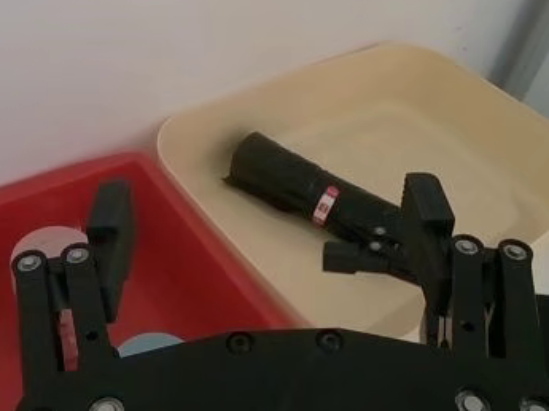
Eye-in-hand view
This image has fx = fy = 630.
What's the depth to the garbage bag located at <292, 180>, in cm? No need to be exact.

54 centimetres or so.

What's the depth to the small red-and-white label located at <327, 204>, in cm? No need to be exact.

54 centimetres or so.

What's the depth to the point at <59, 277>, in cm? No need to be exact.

15 centimetres or so.

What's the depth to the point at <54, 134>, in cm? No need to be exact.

43 centimetres or so.

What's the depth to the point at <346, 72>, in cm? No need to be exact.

64 centimetres or so.

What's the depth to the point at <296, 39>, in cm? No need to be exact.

55 centimetres or so.

